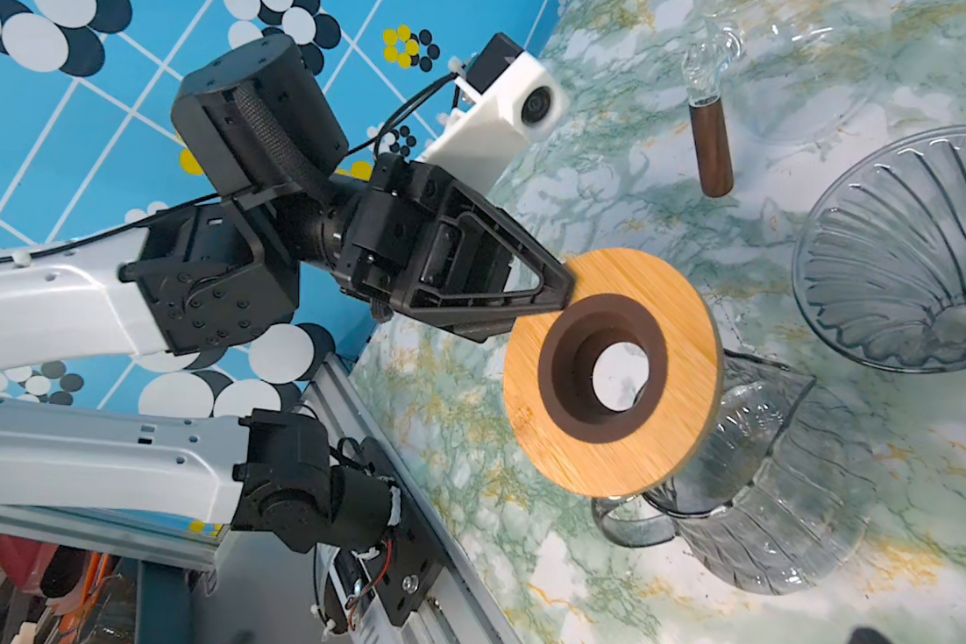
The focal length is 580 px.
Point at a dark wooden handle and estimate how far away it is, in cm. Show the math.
Location: (715, 145)
Opposite edges: (705, 106), (719, 196)
Span in the image = √((719 - 705)² + (196 - 106)²) = 91 px
Actual span ≈ 5.7 cm
Depth = focal length × actual span / span in the image = 580 × 5.7 / 91 = 36.3 cm
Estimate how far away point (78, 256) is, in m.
0.33
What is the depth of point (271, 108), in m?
0.28
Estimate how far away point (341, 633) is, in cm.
53.1
